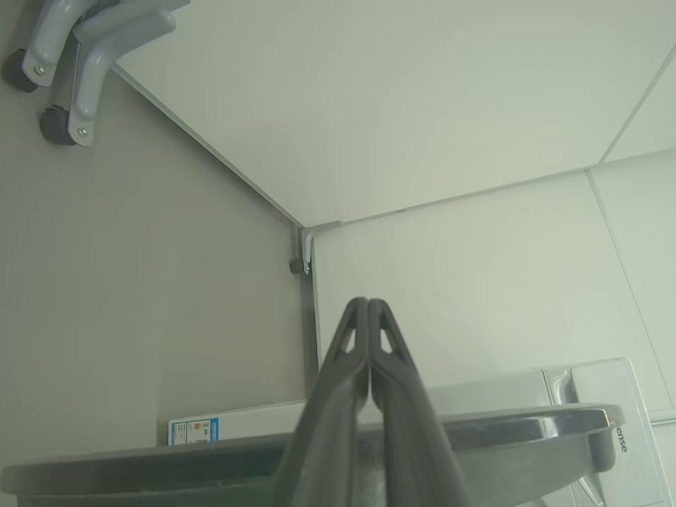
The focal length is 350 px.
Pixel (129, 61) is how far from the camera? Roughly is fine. I'd estimate 60 cm.
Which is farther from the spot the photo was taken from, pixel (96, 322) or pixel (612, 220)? Pixel (612, 220) sits farther back.
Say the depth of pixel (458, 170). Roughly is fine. It's about 91 cm away.
